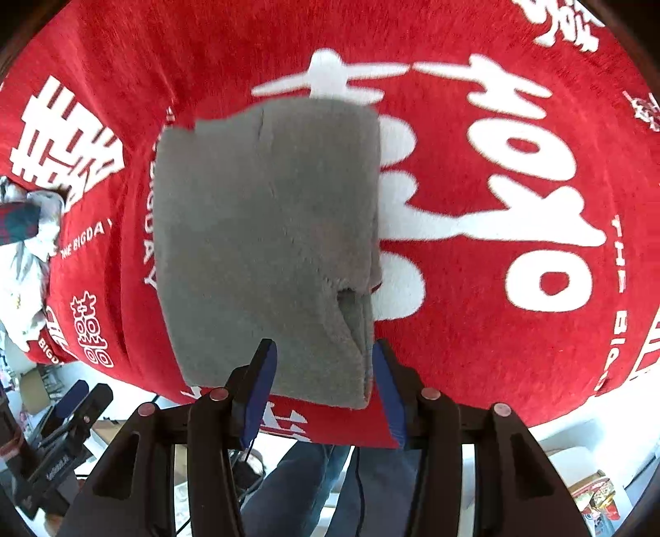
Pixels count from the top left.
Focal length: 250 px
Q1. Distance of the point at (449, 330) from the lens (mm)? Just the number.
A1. 203

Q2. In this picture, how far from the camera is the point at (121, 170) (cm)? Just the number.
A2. 35

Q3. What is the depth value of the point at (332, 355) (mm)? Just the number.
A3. 180

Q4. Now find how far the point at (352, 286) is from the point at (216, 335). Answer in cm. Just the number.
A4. 13

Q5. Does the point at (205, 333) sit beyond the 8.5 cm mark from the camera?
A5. yes

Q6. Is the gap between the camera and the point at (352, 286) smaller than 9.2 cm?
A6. no

